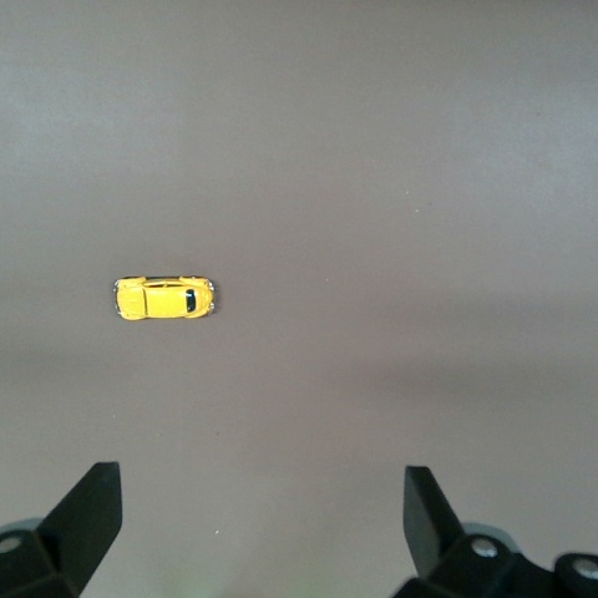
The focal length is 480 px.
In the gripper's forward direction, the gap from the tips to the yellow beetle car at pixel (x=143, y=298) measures 37 centimetres.
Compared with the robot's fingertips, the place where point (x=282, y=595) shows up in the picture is lower.
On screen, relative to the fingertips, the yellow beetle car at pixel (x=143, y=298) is higher.
